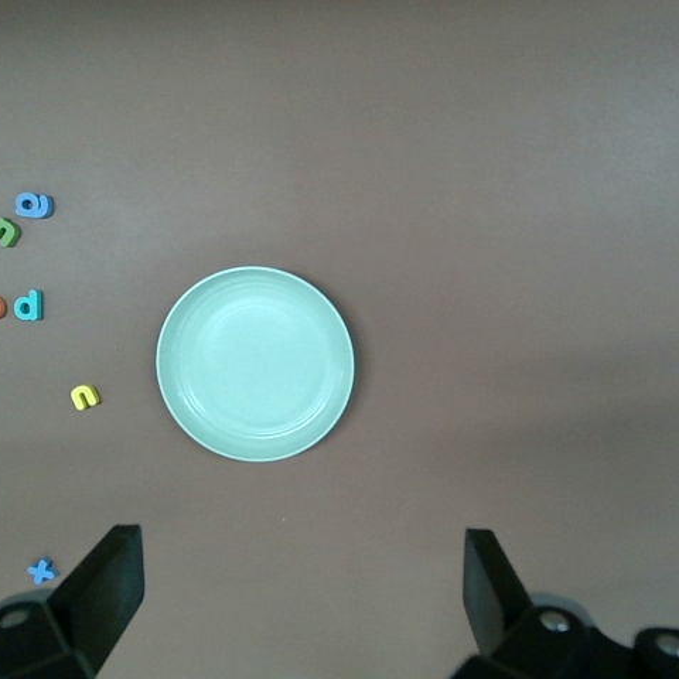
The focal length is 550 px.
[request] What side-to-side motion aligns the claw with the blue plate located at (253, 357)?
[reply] Probably 3.1 inches left.
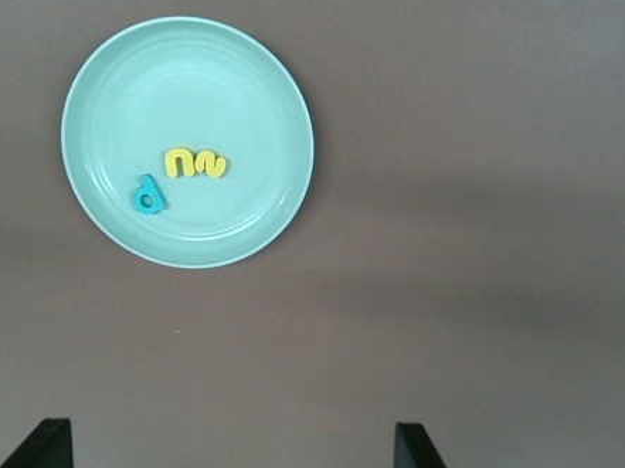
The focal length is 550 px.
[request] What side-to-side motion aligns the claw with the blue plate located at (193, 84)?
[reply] Probably 2.0 inches left.
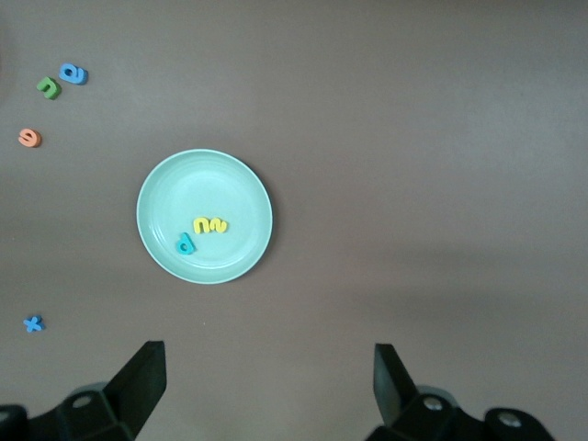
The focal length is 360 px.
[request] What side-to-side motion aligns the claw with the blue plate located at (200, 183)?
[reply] Probably 5.0 inches left.
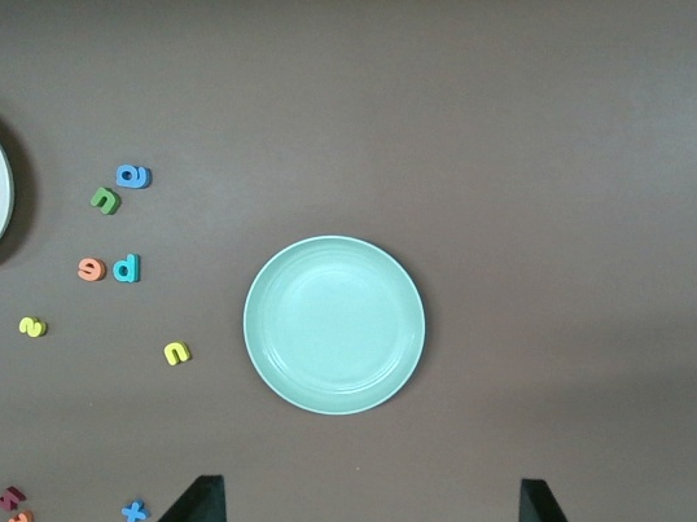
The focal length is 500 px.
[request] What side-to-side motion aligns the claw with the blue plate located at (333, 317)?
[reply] Probably 2.8 inches left.
